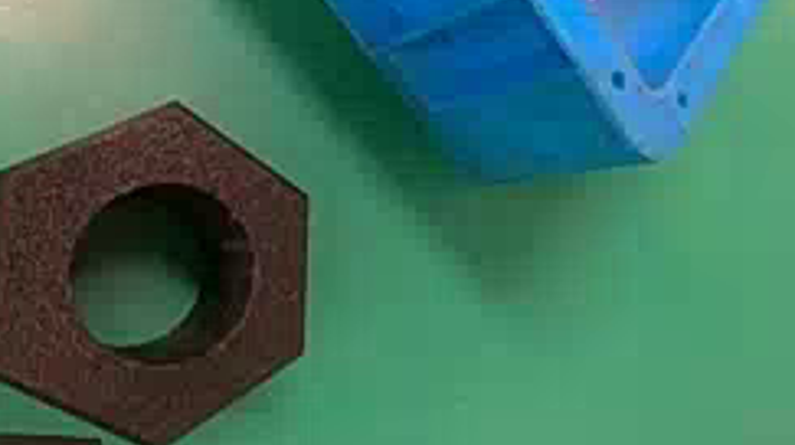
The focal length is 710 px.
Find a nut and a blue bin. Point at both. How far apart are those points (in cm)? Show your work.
Nut: at (34, 273), depth ~ 17.8 cm
Blue bin: at (469, 53), depth ~ 25.5 cm
Offset in the image plane ~ 13.2 cm
Depth offset = 25.5 - 17.8 = 7.7 cm
Straight-line distance = sqrt(offset in the image plane**2 + depth offset**2) = sqrt(13.2**2 + 7.7**2) = 15.3 cm
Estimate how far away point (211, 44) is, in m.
0.259
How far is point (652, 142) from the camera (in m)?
0.239
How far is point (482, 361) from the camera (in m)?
0.318
